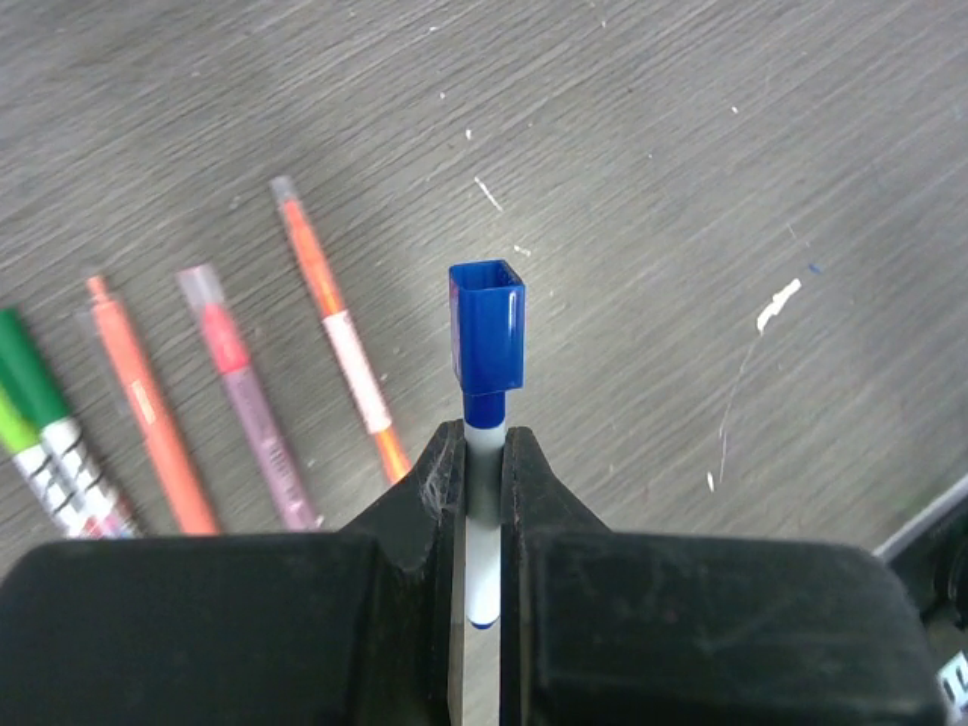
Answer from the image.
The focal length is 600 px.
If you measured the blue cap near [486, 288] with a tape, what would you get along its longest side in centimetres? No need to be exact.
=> Roughly 3cm
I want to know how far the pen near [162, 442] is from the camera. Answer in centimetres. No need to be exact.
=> Roughly 21cm
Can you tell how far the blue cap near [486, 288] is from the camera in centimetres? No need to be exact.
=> Roughly 11cm
